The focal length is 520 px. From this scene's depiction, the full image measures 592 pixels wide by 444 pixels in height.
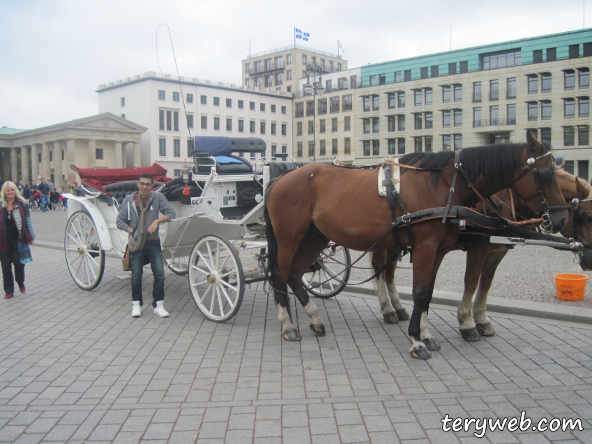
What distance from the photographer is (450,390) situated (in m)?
4.17

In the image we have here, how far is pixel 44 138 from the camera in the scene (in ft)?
231

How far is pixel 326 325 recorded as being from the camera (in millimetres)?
6148

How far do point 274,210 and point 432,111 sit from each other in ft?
203

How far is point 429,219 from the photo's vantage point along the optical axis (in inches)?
189

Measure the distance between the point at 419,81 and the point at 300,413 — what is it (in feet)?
214

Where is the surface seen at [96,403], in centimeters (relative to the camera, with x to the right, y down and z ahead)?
(-154, 140, 402)

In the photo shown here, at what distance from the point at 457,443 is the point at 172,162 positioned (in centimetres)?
7498

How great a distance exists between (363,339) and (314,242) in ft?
4.13

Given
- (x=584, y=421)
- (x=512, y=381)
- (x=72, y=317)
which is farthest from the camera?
(x=72, y=317)

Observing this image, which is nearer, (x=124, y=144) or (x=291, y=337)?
(x=291, y=337)

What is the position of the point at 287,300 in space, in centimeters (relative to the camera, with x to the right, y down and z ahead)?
(-9, 88, 585)

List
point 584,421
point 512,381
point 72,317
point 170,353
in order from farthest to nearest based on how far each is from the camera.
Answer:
point 72,317 → point 170,353 → point 512,381 → point 584,421

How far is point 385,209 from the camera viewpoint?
16.5ft

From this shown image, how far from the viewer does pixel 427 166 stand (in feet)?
16.5

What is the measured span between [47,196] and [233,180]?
29.4 m

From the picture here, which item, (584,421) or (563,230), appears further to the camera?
(563,230)

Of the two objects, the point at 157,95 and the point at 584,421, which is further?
the point at 157,95

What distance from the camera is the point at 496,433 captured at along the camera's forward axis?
11.4 ft

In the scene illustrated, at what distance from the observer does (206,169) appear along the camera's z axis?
7516 millimetres

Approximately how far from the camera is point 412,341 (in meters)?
4.98

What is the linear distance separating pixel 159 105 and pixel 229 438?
241 ft

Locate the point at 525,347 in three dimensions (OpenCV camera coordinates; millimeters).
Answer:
(2284, 1249, 5174)
